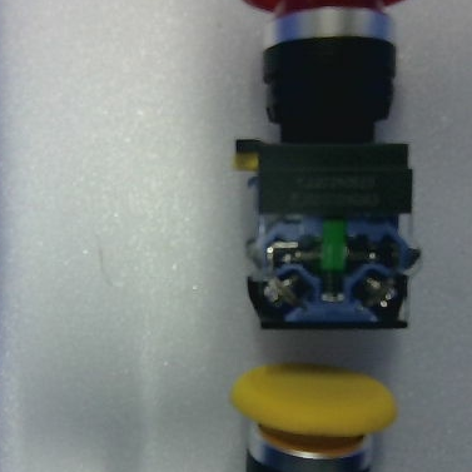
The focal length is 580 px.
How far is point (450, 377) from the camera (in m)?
0.16
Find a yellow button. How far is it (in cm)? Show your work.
Location: (291, 398)
Edges: (232, 395), (394, 405)
Size in the image = √((394 - 232)² + (405 - 395)²) = 162 px
Actual size ≈ 3.8 cm
Depth = focal length · actual size / size in the image = 580 · 3.8 / 162 = 13.6 cm
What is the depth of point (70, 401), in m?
0.16
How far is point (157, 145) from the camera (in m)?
0.15
